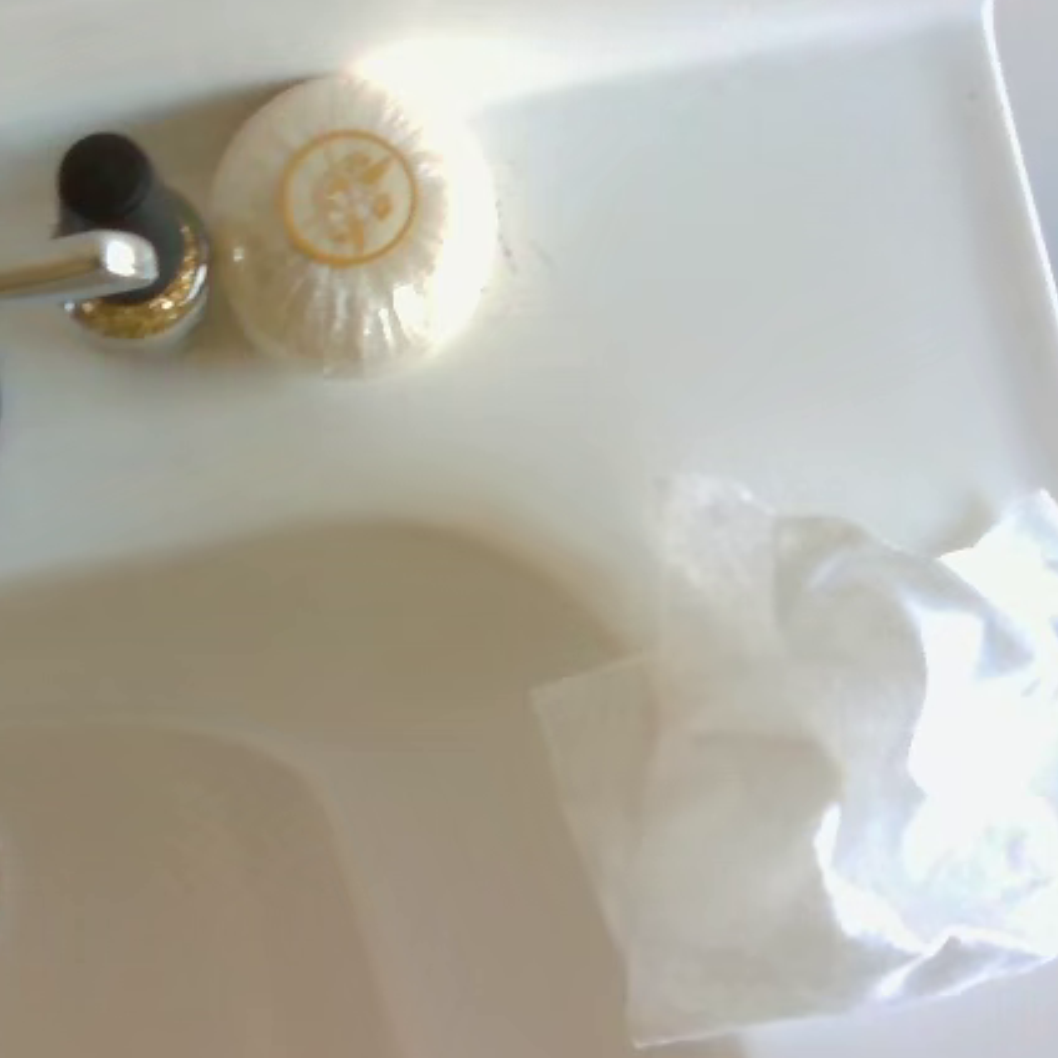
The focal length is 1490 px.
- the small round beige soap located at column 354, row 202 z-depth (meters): 0.31
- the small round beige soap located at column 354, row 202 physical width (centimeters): 6
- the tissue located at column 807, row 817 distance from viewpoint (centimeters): 28
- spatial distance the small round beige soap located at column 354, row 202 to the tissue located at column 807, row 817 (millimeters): 151
